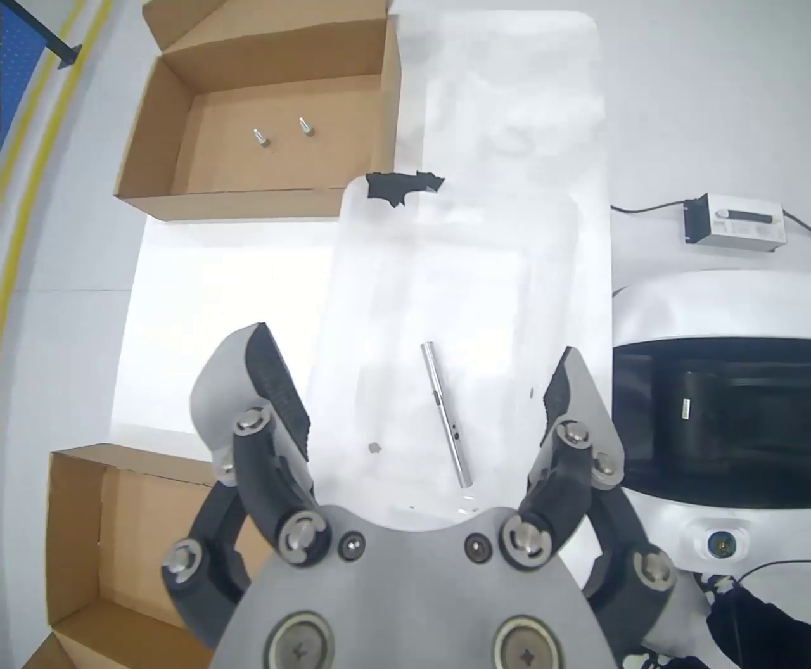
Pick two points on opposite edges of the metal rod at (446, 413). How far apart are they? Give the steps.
Actual size ≈ 15.5 cm
Endpoints: (426, 342), (468, 487)
Apparent size = sqrt((468 - 426)^2 + (487 - 342)^2) = 151 px
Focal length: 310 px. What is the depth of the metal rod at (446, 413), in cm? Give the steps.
Depth = focal length * actual size / apparent size = 310 * 15.5 / 151 = 31.8 cm
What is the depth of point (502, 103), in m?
0.35
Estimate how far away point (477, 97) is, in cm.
35.6
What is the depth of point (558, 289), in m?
0.32
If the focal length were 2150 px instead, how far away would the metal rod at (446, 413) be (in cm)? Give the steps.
Depth = focal length * actual size / apparent size = 2150 * 15.5 / 151 = 220.7 cm
